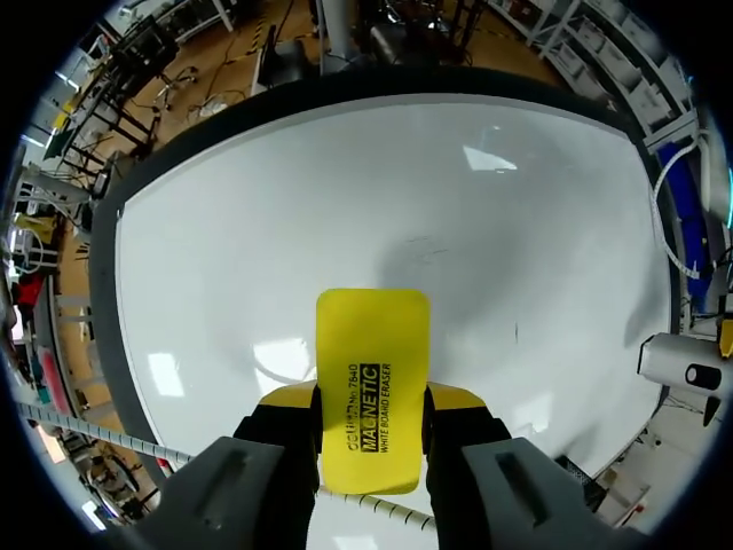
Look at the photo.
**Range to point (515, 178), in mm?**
Maybe 182 mm.

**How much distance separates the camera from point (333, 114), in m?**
About 0.187 m.

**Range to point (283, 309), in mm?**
About 180 mm from the camera.

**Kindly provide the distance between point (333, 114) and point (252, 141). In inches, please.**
Roughly 3.3 in in a straight line.

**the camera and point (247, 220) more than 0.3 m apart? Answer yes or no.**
no

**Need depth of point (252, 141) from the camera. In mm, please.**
Somewhere near 187 mm.

